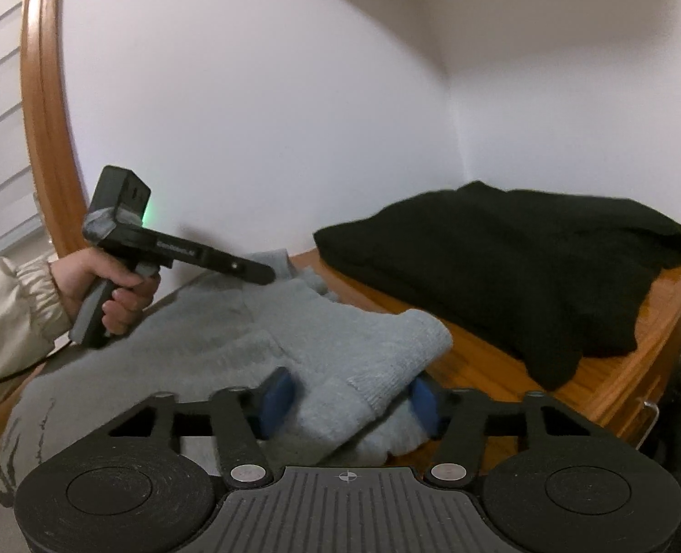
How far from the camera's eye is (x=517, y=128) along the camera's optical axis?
1.361ft

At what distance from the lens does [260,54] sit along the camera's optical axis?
410 millimetres

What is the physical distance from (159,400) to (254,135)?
1.419ft

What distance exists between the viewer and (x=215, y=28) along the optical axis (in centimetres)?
37.5

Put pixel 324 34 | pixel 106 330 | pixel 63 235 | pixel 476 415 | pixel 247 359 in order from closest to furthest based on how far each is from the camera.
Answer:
1. pixel 476 415
2. pixel 247 359
3. pixel 106 330
4. pixel 63 235
5. pixel 324 34

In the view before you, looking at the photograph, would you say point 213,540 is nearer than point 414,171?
Yes

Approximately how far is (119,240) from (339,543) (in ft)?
0.894

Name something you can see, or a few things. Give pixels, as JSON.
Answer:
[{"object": "thick folded cuff", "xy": [388, 353]}]

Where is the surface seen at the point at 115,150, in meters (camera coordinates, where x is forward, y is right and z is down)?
(0.365, -0.305, -0.177)

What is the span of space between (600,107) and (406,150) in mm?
319

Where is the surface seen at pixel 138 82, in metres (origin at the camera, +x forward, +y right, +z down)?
(0.355, -0.280, -0.277)

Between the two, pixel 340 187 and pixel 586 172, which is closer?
pixel 586 172

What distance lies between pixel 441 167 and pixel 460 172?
0.039 meters

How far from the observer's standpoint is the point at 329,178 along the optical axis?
49.7 centimetres

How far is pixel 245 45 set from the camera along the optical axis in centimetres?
39.9

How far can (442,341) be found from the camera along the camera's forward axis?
0.149 m

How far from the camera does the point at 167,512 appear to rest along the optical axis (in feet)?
0.135

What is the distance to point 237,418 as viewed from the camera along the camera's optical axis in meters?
0.079
